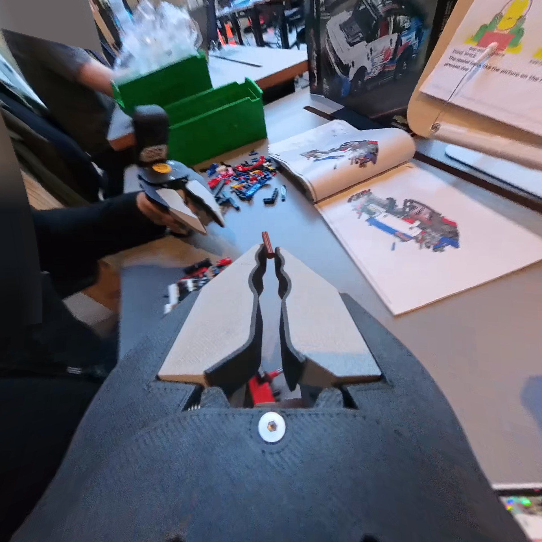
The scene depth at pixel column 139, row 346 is 7.2 centimetres.
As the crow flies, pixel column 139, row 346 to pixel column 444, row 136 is 43.7 centimetres.
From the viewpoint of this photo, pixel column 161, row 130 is 32.5 centimetres away.
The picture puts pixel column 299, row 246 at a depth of 35.8 centimetres.
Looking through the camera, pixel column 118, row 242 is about 43.1 centimetres away.
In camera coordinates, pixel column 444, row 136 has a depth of 32.2 centimetres.
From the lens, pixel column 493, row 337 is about 22.2 centimetres away.
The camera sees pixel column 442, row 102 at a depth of 33.2 centimetres.
